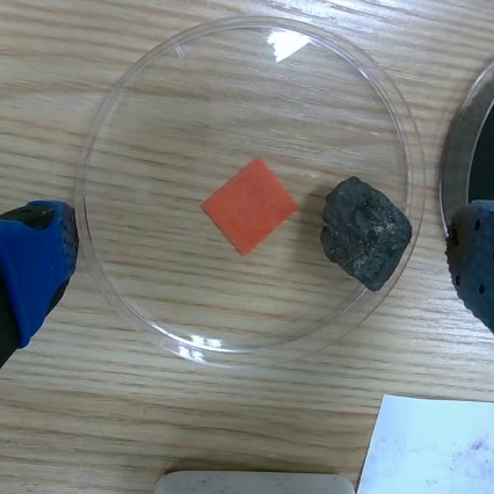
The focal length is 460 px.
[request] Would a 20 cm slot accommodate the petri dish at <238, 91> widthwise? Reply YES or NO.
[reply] YES
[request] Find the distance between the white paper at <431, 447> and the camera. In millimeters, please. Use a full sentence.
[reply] From where the picture was taken, the white paper at <431, 447> is about 160 mm away.
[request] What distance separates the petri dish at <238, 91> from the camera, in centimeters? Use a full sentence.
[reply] The distance from the camera to the petri dish at <238, 91> is 12.3 cm.
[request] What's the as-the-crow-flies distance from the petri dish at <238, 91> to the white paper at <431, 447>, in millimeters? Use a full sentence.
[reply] The actual distance between the petri dish at <238, 91> and the white paper at <431, 447> is close to 140 mm.
